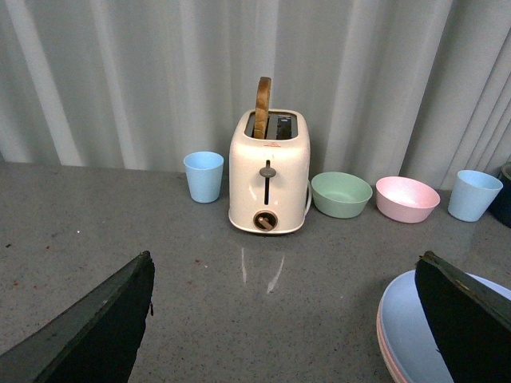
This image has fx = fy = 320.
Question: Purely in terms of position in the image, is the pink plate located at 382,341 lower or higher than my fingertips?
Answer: Lower.

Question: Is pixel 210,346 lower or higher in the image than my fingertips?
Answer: Lower.

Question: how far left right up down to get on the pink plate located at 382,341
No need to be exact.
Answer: Right 12 centimetres, then down 22 centimetres.

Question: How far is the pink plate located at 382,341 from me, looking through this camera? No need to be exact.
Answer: 33 centimetres.

